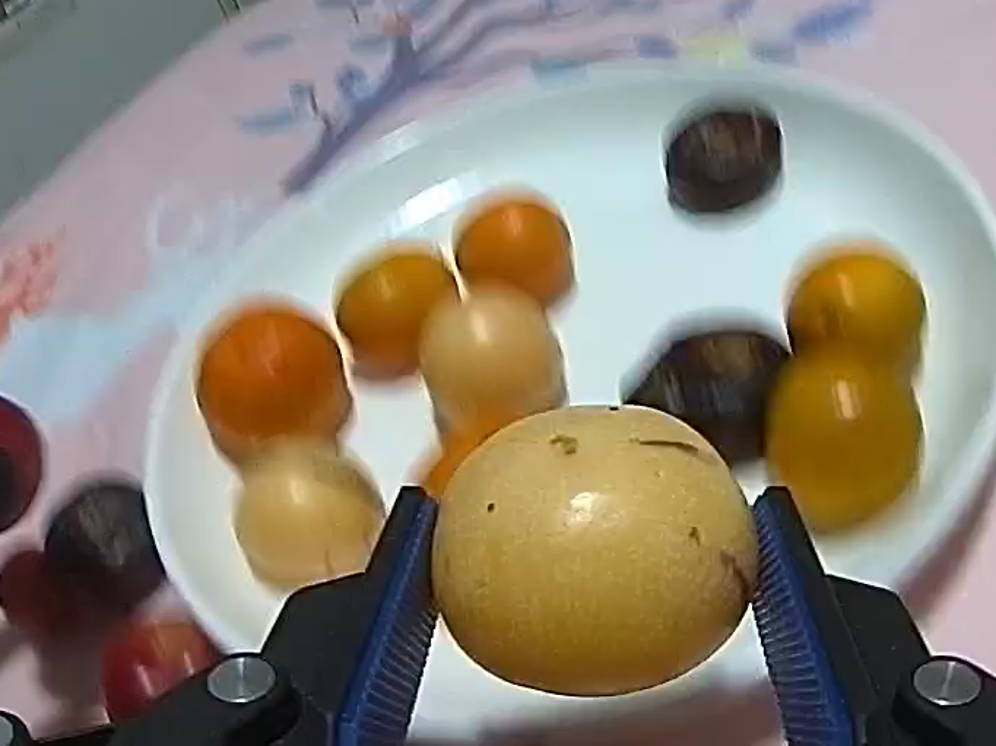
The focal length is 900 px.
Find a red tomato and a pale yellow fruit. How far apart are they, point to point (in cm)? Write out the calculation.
Red tomato: at (151, 656), depth: about 18.3 cm
Pale yellow fruit: at (596, 537), depth: about 9.8 cm
Offset in the image plane: about 12.2 cm
Depth offset = 18.3 - 9.8 = 8.5 cm
Straight-line distance = sqrt(offset in the image plane^2 + depth offset^2) = sqrt(12.2^2 + 8.5^2) = 14.9 cm
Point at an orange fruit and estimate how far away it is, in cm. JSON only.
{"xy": [272, 380], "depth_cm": 24.5}
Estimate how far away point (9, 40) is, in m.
1.171
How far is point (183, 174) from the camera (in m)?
0.445
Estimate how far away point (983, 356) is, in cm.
20.5
